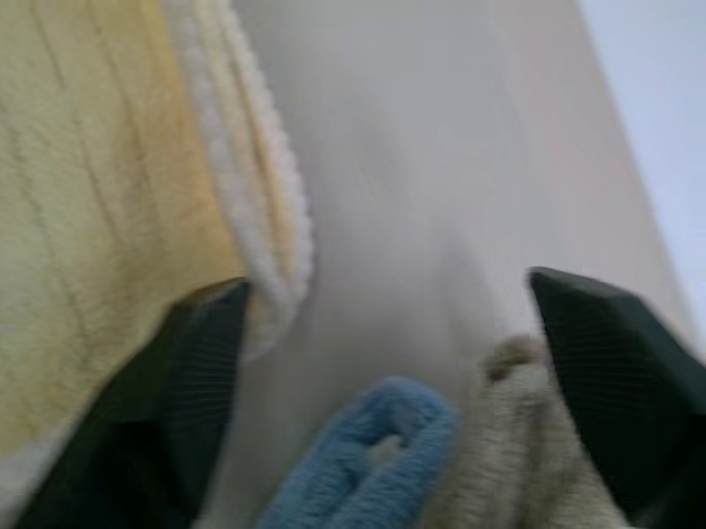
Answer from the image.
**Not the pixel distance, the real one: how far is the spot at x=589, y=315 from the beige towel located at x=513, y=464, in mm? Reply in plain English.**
As the crow flies, the spot at x=589, y=315 to the beige towel located at x=513, y=464 is 37mm.

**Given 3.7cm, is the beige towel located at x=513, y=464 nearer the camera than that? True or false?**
False.

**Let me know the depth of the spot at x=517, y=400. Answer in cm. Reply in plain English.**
The depth of the spot at x=517, y=400 is 10.0cm.

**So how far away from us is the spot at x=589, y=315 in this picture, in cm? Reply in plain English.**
The spot at x=589, y=315 sits 7.9cm from the camera.

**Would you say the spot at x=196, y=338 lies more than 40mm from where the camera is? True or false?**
True.

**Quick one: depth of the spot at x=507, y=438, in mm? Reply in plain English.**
The spot at x=507, y=438 sits 95mm from the camera.

